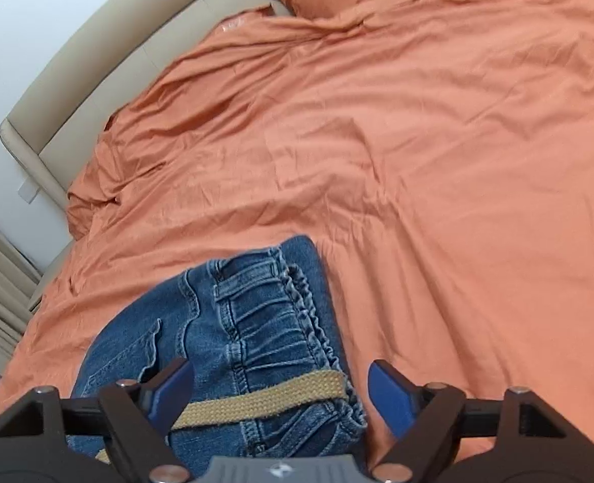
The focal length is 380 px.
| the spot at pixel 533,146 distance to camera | 24.7 centimetres |
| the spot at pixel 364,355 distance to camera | 21.6 centimetres |
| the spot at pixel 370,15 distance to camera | 77.5 centimetres |
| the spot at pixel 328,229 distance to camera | 32.3 centimetres |
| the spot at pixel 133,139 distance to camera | 96.1 centimetres |
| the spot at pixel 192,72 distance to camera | 92.3 centimetres |
